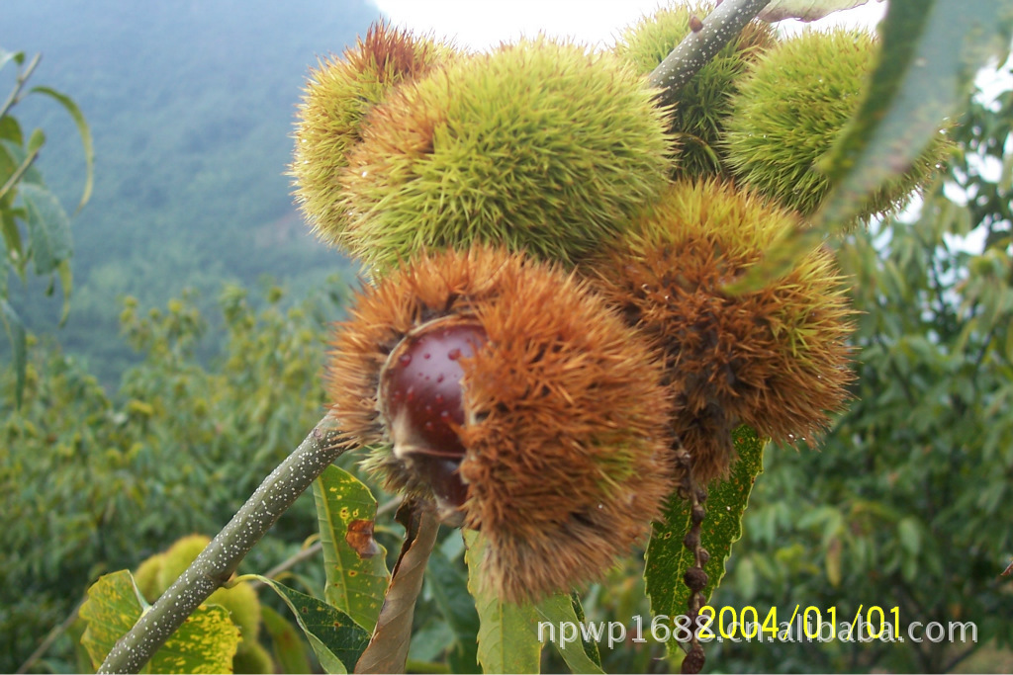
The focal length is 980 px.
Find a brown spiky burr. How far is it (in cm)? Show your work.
Location: (507, 411)
Endpoints: (377, 284), (638, 536)
Apparent span = √((638 − 377)² + (536 − 284)²) = 363 px
True span ≈ 6.7 cm
Depth = focal length × true span / apparent span = 980 × 6.7 / 363 = 18.1 cm
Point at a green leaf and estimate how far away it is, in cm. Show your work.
Location: (711, 532)
Endpoints: (652, 613), (760, 438)
Apparent span = √((760 − 652)² + (613 − 438)²) = 206 px
True span ≈ 5.3 cm
Depth = focal length × true span / apparent span = 980 × 5.3 / 206 = 25.2 cm
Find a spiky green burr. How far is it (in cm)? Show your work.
Location: (506, 157)
Endpoints: (347, 194), (664, 121)
Apparent span = √((664 − 347)² + (194 − 121)²) = 325 px
True span ≈ 7.0 cm
Depth = focal length × true span / apparent span = 980 × 7.0 / 325 = 21.1 cm
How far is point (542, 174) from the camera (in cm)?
20.5
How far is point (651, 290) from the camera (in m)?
0.207
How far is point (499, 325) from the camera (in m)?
0.177
